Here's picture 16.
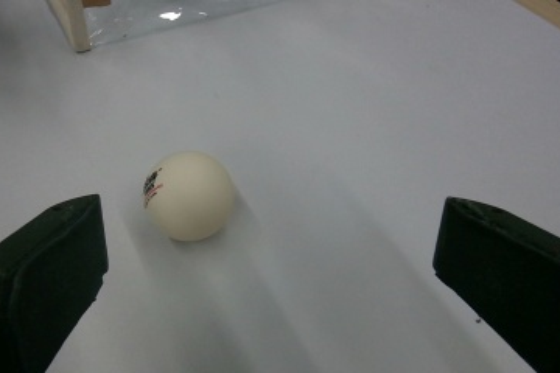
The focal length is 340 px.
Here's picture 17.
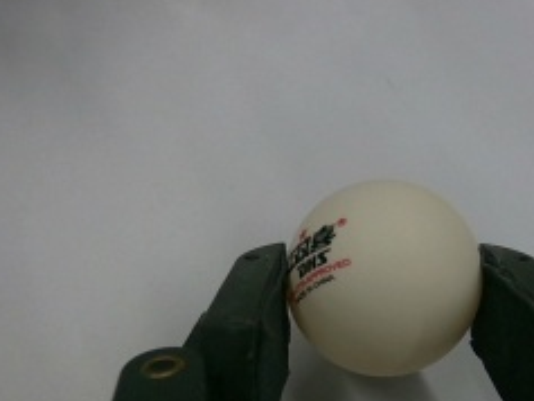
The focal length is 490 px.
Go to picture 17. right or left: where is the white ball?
right
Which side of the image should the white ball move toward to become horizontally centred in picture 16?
right
